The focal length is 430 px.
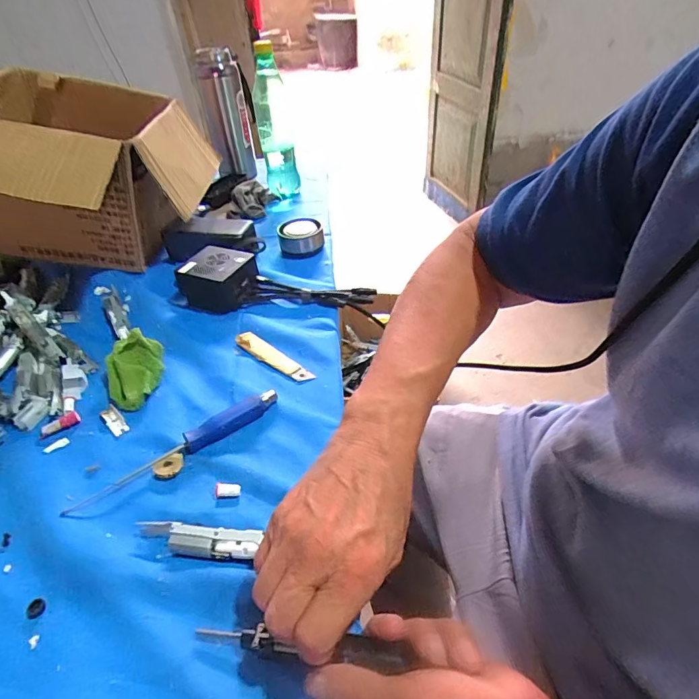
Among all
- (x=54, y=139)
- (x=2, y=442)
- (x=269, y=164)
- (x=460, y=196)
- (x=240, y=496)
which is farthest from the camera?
(x=460, y=196)

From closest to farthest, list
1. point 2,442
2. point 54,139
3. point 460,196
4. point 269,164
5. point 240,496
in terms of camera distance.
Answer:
point 240,496, point 2,442, point 54,139, point 269,164, point 460,196

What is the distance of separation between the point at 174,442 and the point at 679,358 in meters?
0.378

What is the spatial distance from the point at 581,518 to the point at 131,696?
1.016ft

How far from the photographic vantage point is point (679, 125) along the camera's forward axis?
8.50 inches

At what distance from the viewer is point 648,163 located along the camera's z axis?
0.230 meters

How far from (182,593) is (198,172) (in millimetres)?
557

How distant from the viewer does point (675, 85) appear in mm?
225

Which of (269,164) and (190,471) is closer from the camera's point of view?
(190,471)

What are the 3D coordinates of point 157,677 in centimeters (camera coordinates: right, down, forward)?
(-11.6, 19.9, 26.3)

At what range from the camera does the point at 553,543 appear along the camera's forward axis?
0.329 meters

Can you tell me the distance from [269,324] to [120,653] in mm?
334

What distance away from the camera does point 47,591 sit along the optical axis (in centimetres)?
30.0

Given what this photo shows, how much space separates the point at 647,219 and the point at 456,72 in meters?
1.802

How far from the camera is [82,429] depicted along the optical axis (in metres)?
0.411

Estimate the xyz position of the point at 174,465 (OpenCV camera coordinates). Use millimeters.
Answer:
(-150, 99, 368)

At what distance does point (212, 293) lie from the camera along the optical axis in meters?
0.525

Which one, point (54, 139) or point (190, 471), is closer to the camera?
point (190, 471)

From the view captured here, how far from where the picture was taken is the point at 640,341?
0.853 ft

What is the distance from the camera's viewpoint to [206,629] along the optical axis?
0.277 metres

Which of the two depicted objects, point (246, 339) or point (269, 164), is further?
point (269, 164)

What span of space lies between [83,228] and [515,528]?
0.624 m

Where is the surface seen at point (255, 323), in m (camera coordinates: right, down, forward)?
(-0.112, -0.031, 0.517)
